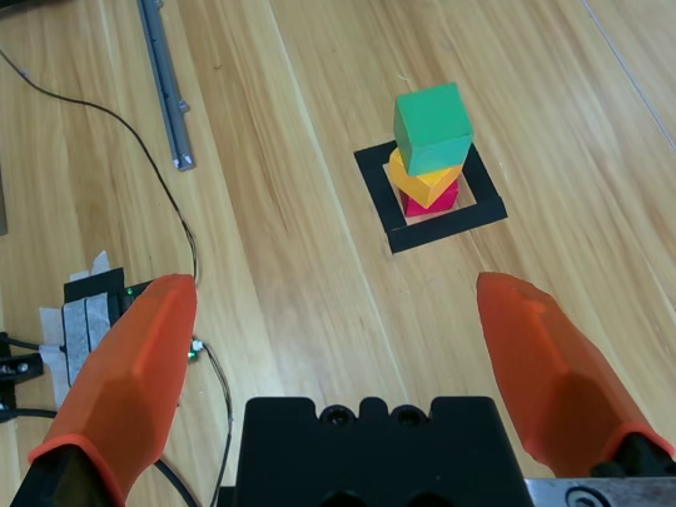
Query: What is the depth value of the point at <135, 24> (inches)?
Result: I'd say 20.0 in.
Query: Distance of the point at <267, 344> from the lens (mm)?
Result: Approximately 398 mm.
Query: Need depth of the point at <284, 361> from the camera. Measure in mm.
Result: Its depth is about 393 mm.
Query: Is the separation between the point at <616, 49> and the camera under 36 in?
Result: Yes.
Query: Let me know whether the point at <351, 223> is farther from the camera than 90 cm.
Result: No.
